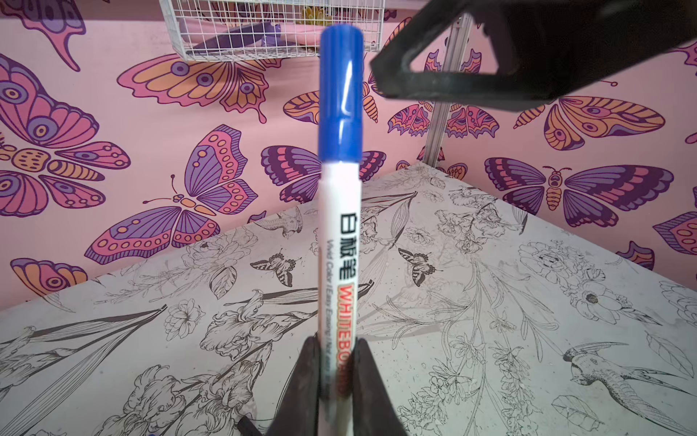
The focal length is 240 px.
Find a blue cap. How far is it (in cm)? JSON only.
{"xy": [342, 38], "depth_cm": 6.6}
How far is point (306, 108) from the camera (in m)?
0.54
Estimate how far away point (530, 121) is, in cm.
59.4
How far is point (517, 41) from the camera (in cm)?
10.5
